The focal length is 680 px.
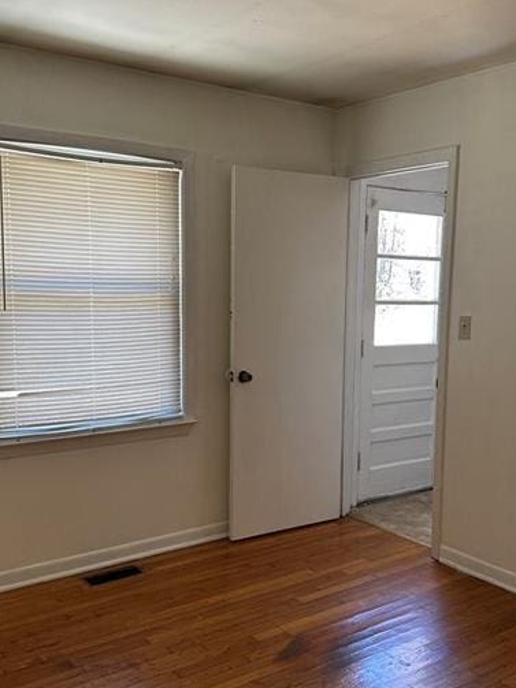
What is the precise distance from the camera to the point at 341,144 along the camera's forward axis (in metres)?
4.15

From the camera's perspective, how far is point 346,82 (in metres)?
3.58

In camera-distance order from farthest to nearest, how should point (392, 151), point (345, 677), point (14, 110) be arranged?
point (392, 151), point (14, 110), point (345, 677)

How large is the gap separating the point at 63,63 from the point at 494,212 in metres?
2.15

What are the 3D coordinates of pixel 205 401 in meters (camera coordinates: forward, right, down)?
(3.81, -0.29, 0.32)

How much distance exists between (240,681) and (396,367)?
2613 mm

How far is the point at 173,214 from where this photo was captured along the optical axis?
11.9 ft

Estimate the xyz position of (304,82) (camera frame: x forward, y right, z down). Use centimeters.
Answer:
(360, 25, -137)

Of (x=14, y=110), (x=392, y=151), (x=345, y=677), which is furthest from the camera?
(x=392, y=151)

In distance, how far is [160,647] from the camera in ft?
8.86

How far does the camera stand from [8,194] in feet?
10.3

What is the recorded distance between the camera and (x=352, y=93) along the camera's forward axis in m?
3.80

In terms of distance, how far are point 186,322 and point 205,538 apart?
123 cm

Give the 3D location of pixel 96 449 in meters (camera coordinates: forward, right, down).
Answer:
(3.45, -0.82, 0.54)

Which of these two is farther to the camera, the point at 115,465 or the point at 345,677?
the point at 115,465

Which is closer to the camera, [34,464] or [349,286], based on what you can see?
[34,464]

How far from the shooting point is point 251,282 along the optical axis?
377 centimetres

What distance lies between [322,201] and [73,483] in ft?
6.82

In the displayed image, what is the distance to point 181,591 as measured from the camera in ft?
10.5

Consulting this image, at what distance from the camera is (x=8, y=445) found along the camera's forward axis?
3.18m

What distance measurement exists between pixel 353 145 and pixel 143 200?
1.35 meters

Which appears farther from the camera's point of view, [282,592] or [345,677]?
[282,592]

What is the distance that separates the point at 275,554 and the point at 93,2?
2730mm
